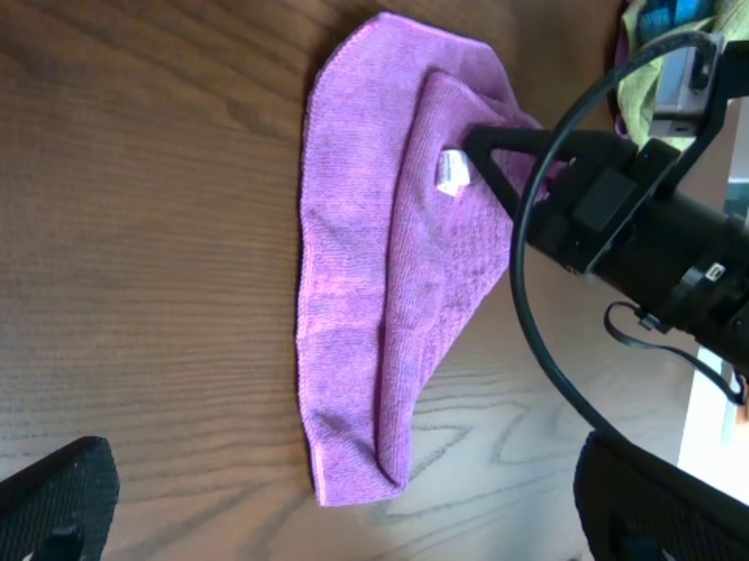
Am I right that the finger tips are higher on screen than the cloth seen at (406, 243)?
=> no
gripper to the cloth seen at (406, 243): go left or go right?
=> right
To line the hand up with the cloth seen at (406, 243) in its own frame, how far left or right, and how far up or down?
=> right: 4.2 cm, down: 4.0 cm
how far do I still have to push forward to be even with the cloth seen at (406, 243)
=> about 20.9 cm
